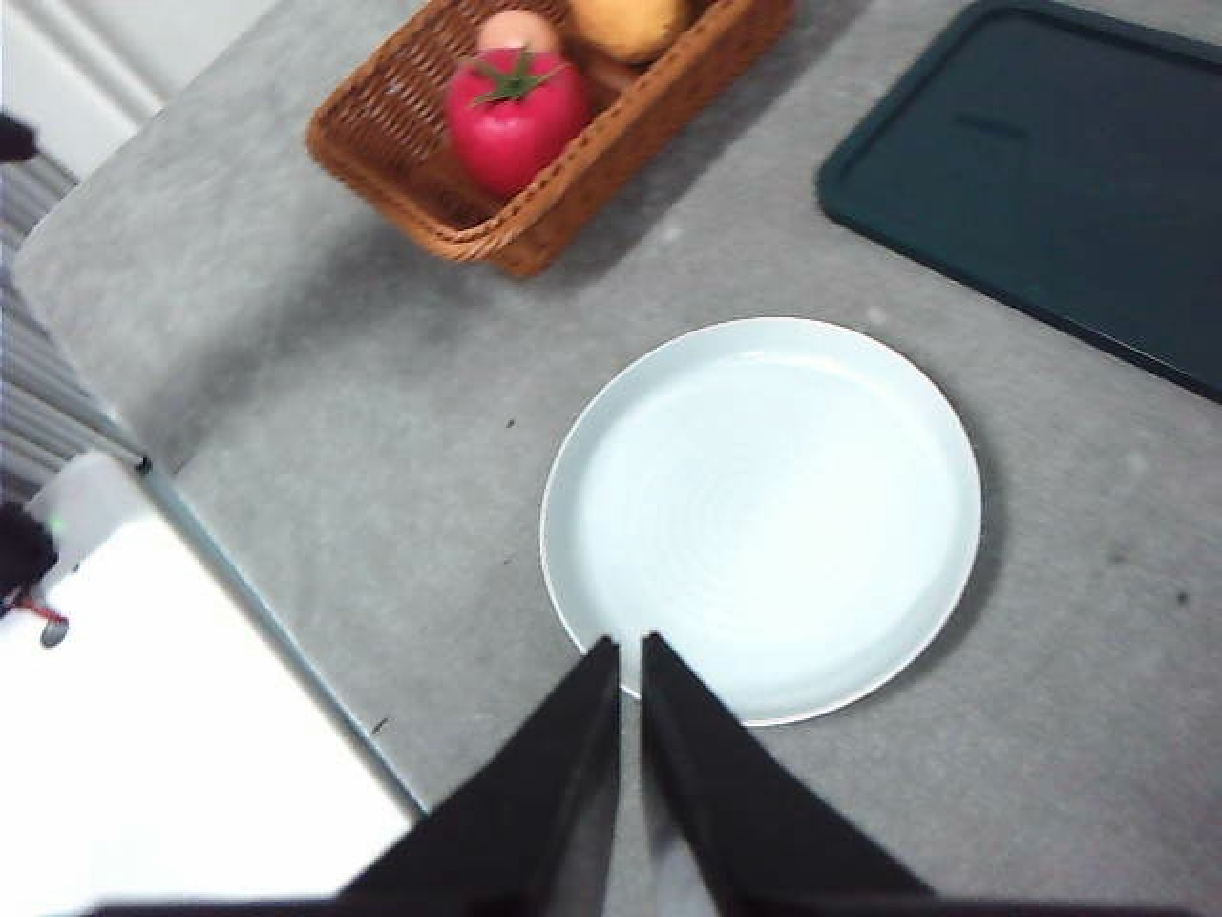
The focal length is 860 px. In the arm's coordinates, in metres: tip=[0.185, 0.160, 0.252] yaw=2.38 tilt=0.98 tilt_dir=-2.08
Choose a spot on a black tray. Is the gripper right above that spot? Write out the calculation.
Black tray: at (1041, 157)
Going straight down, the gripper lands at: (848, 864)
Gap right in the picture ≈ 0.130 m
Gap up in the picture ≈ 0.295 m
Picture right, in the arm's axes = (cos(yaw), sin(yaw)) = (cos(2.38), sin(2.38)) = (-0.724, 0.690)
Picture up, in the arm's axes = (-sin(yaw), cos(yaw)) = (-0.690, -0.724)
Move = gap right × picture right + gap up × picture up = 0.130 × (-0.724, 0.690) + 0.295 × (-0.690, -0.724) = (-0.298, -0.124) m
New position = tip + move = (0.185, 0.160) + (-0.298, -0.124) = (-0.113, 0.036) m
Distance to move = √((-0.298)² + (-0.124)²) = 0.323 m
Lined up (within 0.02 m)? 0.323 ≥ 0.02, so no
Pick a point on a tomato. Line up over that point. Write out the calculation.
Tomato: at (516, 104)
Going straight down, the gripper lands at: (848, 864)
Gap right in the picture ≈ -0.116 m
Gap up in the picture ≈ 0.367 m
Picture right, in the arm's axes = (cos(yaw), sin(yaw)) = (cos(2.38), sin(2.38)) = (-0.724, 0.690)
Picture up, in the arm's axes = (-sin(yaw), cos(yaw)) = (-0.690, -0.724)
Move = gap right × picture right + gap up × picture up = -0.116 × (-0.724, 0.690) + 0.367 × (-0.690, -0.724) = (-0.169, -0.346) m
New position = tip + move = (0.185, 0.160) + (-0.169, -0.346) = (0.016, -0.186) m
Distance to move = √((-0.169)² + (-0.346)²) = 0.385 m
Already lined up (within 0.02 m)? 0.385 ≥ 0.02, so no
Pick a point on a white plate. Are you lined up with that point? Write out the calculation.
White plate: at (760, 497)
Going straight down, the gripper lands at: (848, 864)
Gap right in the picture ≈ -0.016 m
Gap up in the picture ≈ 0.145 m
Picture right, in the arm's axes = (cos(yaw), sin(yaw)) = (cos(2.38), sin(2.38)) = (-0.724, 0.690)
Picture up, in the arm's axes = (-sin(yaw), cos(yaw)) = (-0.690, -0.724)
Move = gap right × picture right + gap up × picture up = -0.016 × (-0.724, 0.690) + 0.145 × (-0.690, -0.724) = (-0.088, -0.116) m
New position = tip + move = (0.185, 0.160) + (-0.088, -0.116) = (0.097, 0.044) m
Distance to move = √((-0.088)² + (-0.116)²) = 0.146 m
Lined up (within 0.02 m)? 0.146 ≥ 0.02, so no
